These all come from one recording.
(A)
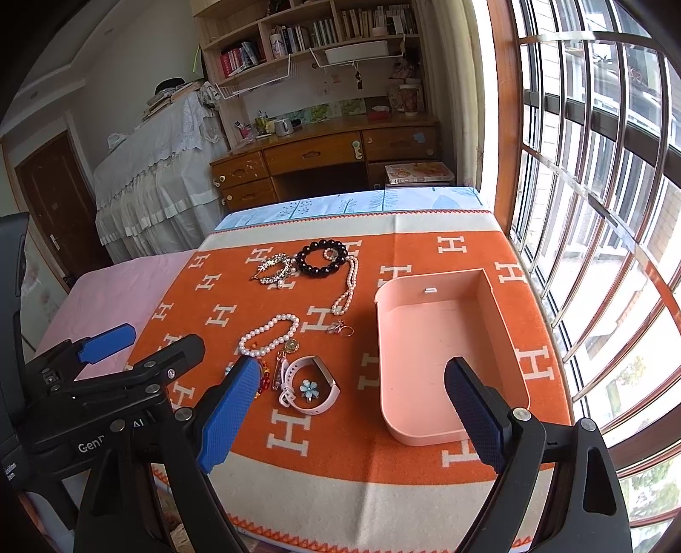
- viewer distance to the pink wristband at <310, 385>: 28.3 centimetres
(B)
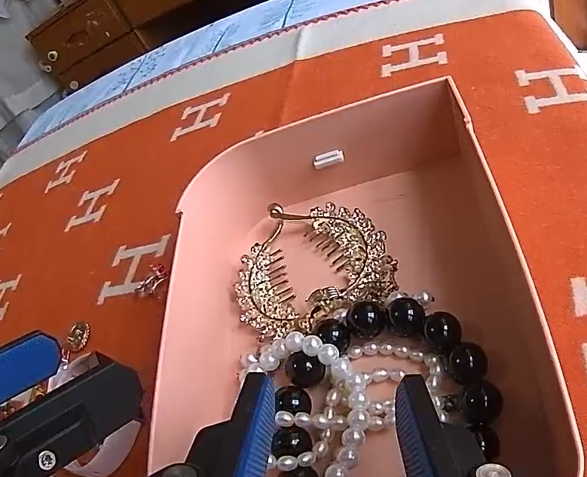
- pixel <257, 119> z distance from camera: 34.1 centimetres
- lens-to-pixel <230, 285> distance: 23.0 centimetres
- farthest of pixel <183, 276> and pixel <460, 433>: pixel <183, 276>
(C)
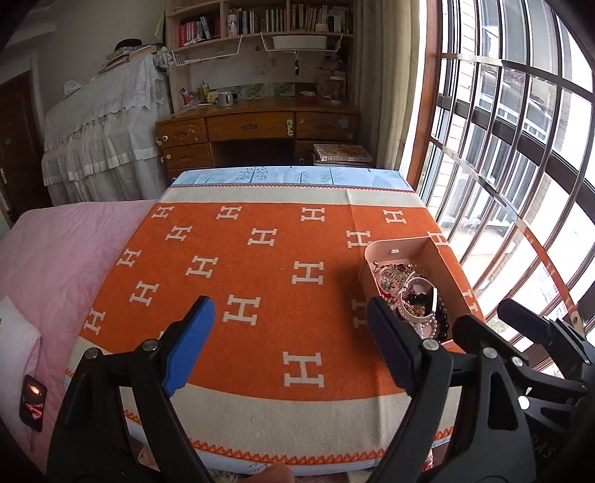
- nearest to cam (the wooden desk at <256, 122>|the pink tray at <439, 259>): the pink tray
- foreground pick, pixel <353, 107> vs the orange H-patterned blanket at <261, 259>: the orange H-patterned blanket at <261, 259>
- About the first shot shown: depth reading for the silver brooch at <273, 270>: 45.5 centimetres
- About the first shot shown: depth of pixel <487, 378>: 24.4 centimetres
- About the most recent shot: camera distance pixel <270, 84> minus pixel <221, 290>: 111.0 centimetres
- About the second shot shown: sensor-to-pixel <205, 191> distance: 23.1 centimetres
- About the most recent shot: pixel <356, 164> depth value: 96.7 centimetres
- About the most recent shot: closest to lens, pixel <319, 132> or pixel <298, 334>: pixel <298, 334>
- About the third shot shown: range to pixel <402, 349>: 6.9 centimetres
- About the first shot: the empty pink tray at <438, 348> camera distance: 28.7 centimetres
